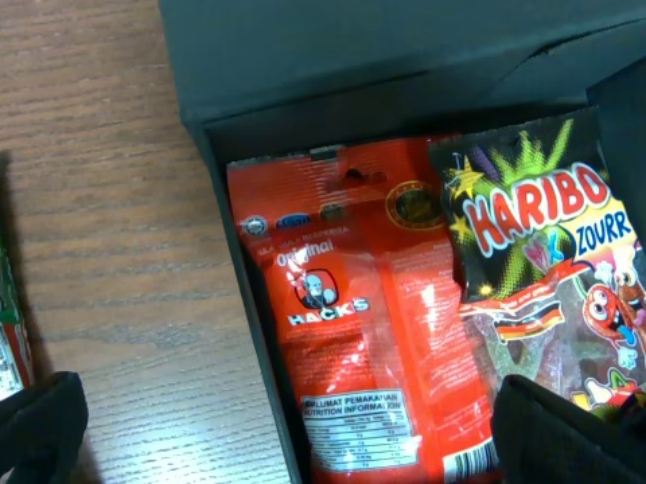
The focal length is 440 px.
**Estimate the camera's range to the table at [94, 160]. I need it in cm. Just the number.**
20.2

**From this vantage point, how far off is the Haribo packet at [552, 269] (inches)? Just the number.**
7.8

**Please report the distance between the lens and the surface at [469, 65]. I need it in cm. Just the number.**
14.9

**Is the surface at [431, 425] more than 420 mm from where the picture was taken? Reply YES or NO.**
NO

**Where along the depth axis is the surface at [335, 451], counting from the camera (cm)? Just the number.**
18.2

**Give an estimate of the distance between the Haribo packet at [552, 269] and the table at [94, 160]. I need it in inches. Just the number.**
8.5

